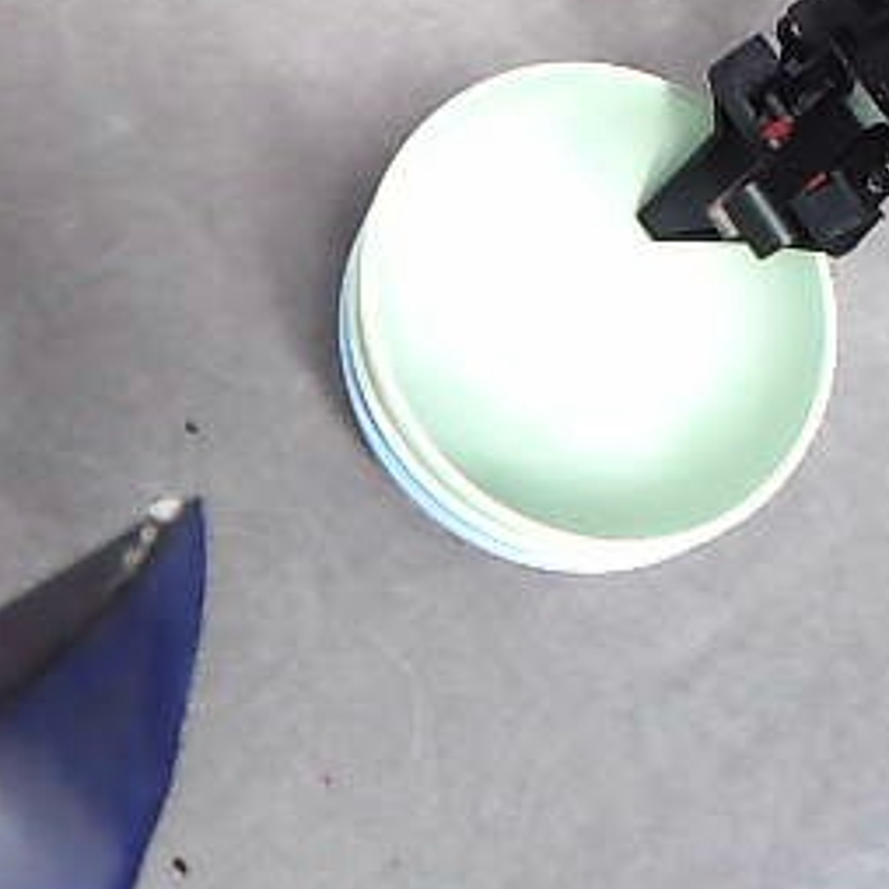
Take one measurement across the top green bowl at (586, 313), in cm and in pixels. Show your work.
True size ≈ 14.7 cm
Edge pixels: (421, 124), (730, 527)
Apparent size = √((730 − 421)² + (527 − 124)²) = 508 px
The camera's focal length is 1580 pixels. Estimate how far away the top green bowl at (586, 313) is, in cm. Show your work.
Distance = focal length × true size ÷ apparent size = 1580 × 14.7 ÷ 508 = 45.7 cm
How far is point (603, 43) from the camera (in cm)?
56.8
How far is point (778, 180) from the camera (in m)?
0.436
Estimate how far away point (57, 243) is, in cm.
50.0
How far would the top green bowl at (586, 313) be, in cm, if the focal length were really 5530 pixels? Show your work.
Distance = focal length × true size ÷ apparent size = 5530 × 14.7 ÷ 508 = 160.0 cm
